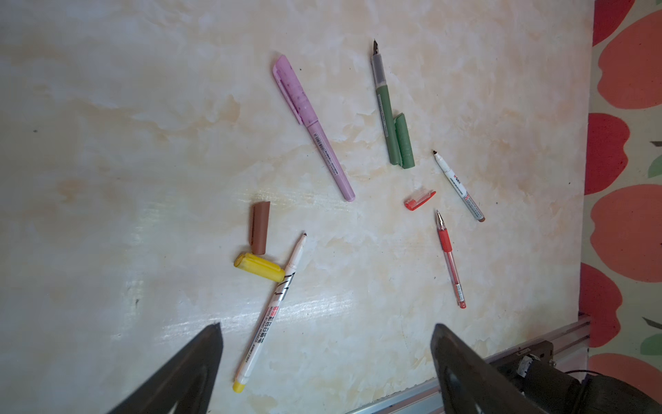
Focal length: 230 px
Prompt: Consider two statements: the green cap at (401, 122) is to the right of the lilac pen at (290, 87), and the green cap at (401, 122) is to the left of the lilac pen at (290, 87). Which statement fails, the second claim or the first claim?
Response: the second claim

Prompt: If this photo were flipped vertically, top to bottom, would the lilac pen at (290, 87) be on the left or right side of the green cap at (401, 122)?
Response: left

Prompt: Scanning this image right to left, as in Arabic, would you reach the red pen at (444, 239) before or after the centre?
Response: before

